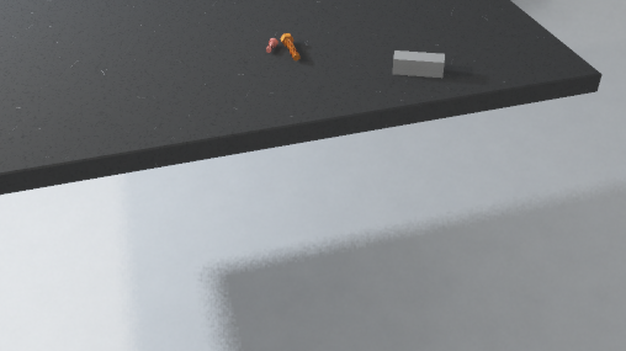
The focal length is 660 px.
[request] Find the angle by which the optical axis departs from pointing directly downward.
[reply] about 51 degrees
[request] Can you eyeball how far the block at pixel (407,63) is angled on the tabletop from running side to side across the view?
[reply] about 10 degrees
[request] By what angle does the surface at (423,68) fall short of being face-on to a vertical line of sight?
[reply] about 89 degrees
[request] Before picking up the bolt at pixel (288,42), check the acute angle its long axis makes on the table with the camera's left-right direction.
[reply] about 75 degrees
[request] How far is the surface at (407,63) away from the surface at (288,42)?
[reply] about 17cm
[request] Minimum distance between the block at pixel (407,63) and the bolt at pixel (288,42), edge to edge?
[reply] about 13cm
